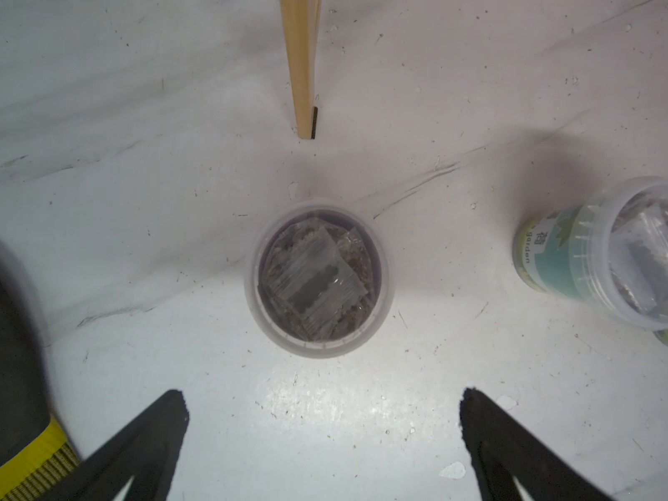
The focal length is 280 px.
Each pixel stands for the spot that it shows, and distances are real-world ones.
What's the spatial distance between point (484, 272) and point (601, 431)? 13.4 cm
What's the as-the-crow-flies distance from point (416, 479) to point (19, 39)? 37.9 cm
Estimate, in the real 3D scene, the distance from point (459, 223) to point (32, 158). 28.5 cm
